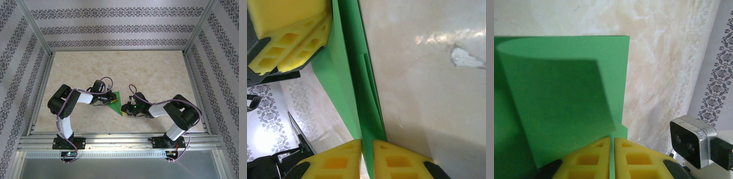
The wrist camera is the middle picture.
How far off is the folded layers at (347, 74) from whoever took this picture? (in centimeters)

The folded layers at (347, 74) sits about 9.2 centimeters away.

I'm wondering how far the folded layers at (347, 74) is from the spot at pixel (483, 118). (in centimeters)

Best guess: 7.0 centimeters.

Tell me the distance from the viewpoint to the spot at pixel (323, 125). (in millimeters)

I'd say 202 millimeters.

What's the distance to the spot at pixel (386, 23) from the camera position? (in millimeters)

That's 64 millimeters.

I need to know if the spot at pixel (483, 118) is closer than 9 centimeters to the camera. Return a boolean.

True

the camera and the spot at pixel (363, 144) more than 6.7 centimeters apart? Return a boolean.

True

